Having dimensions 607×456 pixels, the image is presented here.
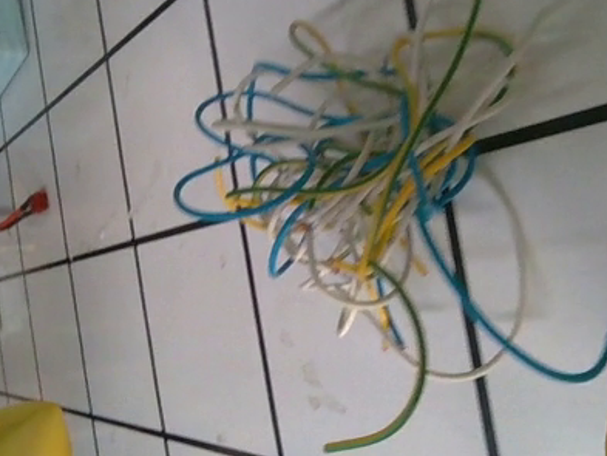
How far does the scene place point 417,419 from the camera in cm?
18.5

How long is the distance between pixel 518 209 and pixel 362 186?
0.041 m

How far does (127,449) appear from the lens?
35.7cm

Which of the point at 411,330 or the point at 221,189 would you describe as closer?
the point at 411,330

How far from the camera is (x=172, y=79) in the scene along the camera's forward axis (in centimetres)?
27.5

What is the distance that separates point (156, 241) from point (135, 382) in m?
0.088

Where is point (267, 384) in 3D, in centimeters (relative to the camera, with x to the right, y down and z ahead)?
(-1.4, 6.1, 24.4)

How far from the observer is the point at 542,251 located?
0.149 meters

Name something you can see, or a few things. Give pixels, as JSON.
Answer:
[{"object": "cables", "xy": [360, 200]}]

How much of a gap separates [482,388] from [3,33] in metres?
0.382

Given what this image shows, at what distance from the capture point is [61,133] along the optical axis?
1.266ft

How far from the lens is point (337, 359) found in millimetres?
210

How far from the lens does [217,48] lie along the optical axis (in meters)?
0.246

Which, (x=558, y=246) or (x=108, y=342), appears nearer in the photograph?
(x=558, y=246)

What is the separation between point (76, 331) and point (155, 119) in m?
0.178

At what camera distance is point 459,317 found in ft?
0.557

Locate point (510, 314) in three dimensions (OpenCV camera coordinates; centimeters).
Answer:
(5.4, 2.2, 15.8)
